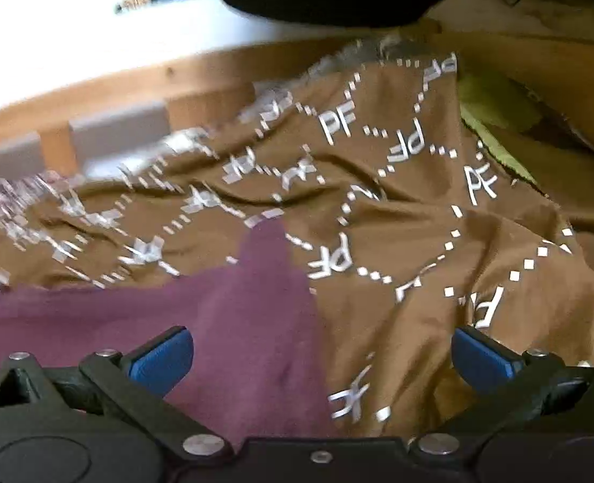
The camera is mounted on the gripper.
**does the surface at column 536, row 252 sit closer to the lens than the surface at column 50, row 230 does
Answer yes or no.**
Yes.

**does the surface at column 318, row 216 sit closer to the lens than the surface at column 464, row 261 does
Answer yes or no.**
No.

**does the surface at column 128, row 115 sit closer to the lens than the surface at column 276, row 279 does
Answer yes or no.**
No.

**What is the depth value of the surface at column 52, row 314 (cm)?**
Approximately 26.8 centimetres.

